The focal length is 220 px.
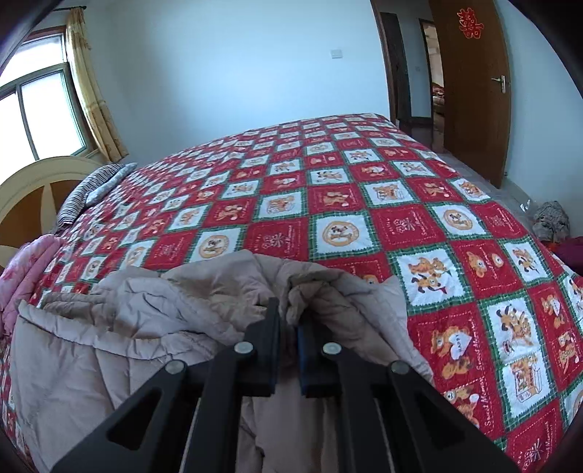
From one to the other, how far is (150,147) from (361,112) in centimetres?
219.4

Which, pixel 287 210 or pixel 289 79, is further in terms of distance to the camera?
pixel 289 79

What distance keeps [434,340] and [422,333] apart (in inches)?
0.59

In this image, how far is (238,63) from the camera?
1.439m

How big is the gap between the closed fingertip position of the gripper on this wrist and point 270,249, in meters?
0.187

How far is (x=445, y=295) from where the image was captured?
192mm

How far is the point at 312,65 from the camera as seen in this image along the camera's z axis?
145.2 cm

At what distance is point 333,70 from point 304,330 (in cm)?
215.2

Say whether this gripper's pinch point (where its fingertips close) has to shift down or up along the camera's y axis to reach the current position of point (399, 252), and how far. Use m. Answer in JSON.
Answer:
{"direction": "up", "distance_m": 0.031}

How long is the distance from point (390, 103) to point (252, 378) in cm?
233.3

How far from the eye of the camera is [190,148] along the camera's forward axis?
44.87 inches

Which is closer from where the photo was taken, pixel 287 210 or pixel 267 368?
pixel 267 368

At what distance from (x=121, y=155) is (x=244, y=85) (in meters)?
1.249

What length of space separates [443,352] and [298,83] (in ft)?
6.912

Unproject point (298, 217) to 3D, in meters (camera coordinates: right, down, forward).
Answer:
(0.023, -0.050, 0.358)

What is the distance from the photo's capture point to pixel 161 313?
0.604 ft

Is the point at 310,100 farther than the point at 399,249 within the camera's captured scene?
Yes

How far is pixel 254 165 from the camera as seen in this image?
0.599 metres

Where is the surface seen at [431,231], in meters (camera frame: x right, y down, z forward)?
(0.206, -0.024, 0.264)

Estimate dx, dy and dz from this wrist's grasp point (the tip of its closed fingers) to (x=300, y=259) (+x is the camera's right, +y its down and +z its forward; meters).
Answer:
(0.019, -0.021, 0.156)

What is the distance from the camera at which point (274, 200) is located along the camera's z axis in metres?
0.414

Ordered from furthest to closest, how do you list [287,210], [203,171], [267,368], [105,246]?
[203,171] → [105,246] → [287,210] → [267,368]

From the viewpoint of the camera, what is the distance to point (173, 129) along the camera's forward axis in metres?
1.833

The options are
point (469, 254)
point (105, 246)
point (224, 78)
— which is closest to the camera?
point (469, 254)

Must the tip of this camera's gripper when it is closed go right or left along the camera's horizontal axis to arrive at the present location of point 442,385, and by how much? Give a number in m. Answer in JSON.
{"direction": "right", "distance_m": 0.135}

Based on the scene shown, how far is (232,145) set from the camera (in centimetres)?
89.5

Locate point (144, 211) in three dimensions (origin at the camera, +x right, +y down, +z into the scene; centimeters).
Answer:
(-41.5, -11.0, 56.2)
